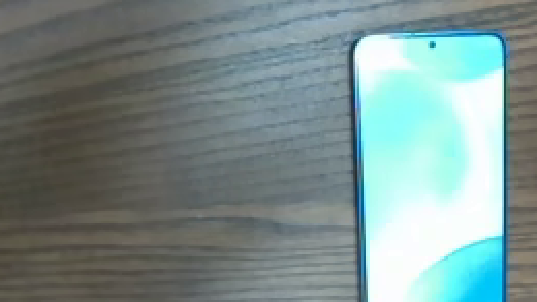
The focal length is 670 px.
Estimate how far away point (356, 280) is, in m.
0.340
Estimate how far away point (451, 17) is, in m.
0.325
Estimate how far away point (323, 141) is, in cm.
32.5
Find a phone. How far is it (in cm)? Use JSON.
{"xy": [428, 75], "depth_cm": 31.9}
